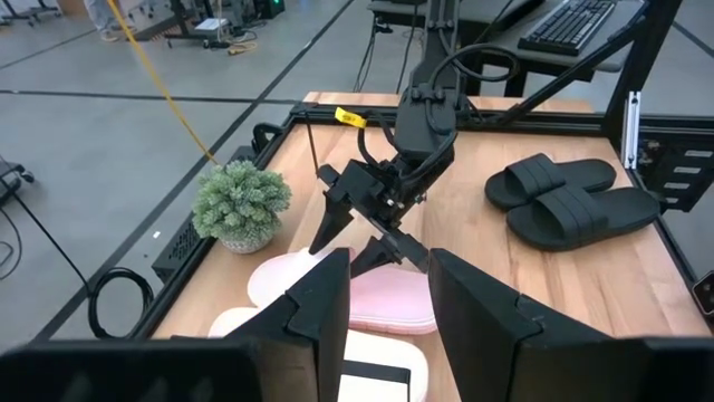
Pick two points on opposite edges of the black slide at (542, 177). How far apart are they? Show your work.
Physical size ~ 23.4 cm
Endpoints: (485, 189), (608, 164)
Size in the image = sqrt((608 - 485)**2 + (189 - 164)**2) = 126 px
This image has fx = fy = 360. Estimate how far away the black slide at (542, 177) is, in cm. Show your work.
Depth = focal length * physical size / size in the image = 360 * 23.4 / 126 = 66.9 cm
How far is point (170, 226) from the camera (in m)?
1.960
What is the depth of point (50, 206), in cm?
217.8
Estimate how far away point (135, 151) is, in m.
2.592
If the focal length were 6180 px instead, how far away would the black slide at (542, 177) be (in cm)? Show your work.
Depth = focal length * physical size / size in the image = 6180 * 23.4 / 126 = 1147.7 cm
